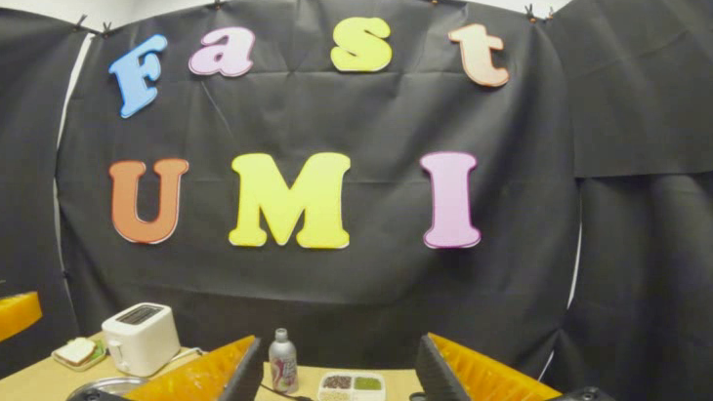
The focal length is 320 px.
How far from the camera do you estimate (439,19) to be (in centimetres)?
94.0

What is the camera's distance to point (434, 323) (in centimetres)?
84.0

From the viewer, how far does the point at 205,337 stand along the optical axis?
818 millimetres

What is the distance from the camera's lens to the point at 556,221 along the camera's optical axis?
33.33 inches

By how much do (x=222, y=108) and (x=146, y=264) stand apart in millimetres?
614

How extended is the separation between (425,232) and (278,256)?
41.6cm

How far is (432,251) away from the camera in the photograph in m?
0.852

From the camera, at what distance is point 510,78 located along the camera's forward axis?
0.886 metres

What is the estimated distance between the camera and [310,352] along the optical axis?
2.724 ft

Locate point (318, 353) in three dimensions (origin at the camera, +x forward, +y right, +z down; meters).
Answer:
(0.831, -0.107, 0.518)

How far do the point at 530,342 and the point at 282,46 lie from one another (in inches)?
54.86

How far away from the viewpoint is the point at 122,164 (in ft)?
2.731

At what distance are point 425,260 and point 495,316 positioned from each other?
318 mm

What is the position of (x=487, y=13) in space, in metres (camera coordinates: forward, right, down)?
(0.921, 0.518, -0.828)

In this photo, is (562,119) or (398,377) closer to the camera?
(398,377)

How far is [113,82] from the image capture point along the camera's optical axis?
848 millimetres

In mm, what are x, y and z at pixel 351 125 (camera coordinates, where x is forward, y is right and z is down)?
(896, -13, -250)

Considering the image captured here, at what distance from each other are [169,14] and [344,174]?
1.095m

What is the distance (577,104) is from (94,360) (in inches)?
67.47

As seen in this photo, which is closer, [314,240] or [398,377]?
[398,377]
